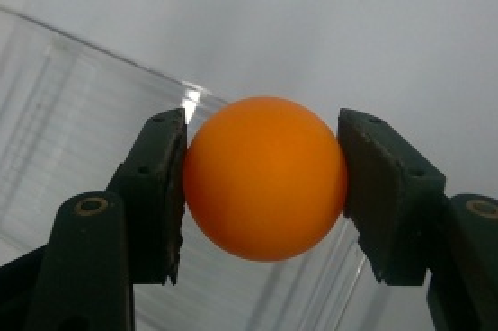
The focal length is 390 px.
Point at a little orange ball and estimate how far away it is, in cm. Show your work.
Pixel: (263, 164)
Opposite edges: (184, 178), (346, 178)
Size in pixels = 346 - 184 = 162 px
True size ≈ 3.3 cm
Depth = focal length * true size / size in pixels = 390 * 3.3 / 162 = 7.9 cm
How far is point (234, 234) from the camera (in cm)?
7.4
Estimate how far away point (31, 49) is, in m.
0.309
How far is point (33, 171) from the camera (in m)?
0.294
